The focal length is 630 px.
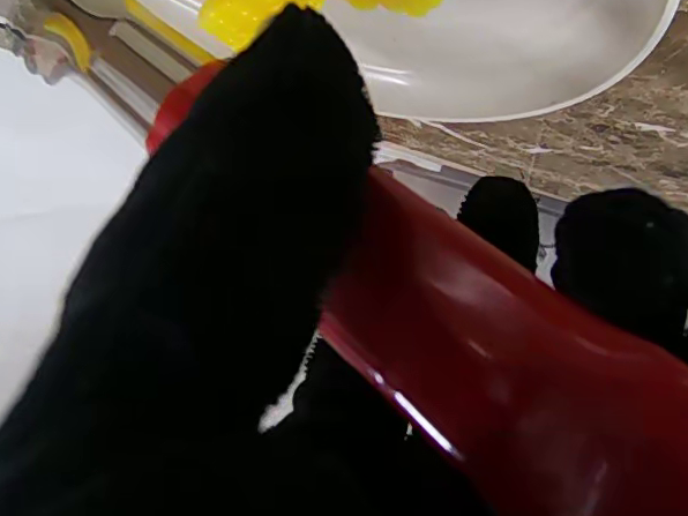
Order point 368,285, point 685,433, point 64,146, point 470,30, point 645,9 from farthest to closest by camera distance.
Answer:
point 64,146
point 470,30
point 645,9
point 368,285
point 685,433

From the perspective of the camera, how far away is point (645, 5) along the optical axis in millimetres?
174

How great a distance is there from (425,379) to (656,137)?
0.30 m

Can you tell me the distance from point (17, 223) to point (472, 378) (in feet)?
1.73

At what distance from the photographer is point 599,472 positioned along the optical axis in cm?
7.6

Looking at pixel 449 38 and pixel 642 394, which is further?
pixel 449 38

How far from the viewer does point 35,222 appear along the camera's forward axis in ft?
1.74

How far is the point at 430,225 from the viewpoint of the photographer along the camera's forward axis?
0.09 m

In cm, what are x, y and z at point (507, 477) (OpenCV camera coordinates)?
(2.2, 2.9, 8.2)

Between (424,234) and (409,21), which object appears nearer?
(424,234)

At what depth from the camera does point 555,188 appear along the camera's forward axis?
47.2cm

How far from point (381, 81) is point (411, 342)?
0.23m

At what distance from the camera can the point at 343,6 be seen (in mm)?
270

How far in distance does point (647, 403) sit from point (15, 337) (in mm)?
527

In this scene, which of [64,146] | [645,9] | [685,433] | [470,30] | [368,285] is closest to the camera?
[685,433]

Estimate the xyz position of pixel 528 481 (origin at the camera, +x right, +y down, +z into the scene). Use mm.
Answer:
(24, 29, 81)

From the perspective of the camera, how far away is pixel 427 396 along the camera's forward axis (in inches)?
3.49

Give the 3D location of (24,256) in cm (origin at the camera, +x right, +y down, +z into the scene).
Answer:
(-25.4, -0.2, 52.6)

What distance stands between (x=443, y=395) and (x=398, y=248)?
2.2 centimetres

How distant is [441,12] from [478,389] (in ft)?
0.66

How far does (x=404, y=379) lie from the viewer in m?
0.09

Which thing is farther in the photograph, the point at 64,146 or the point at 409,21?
the point at 64,146

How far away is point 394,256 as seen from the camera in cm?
9.3
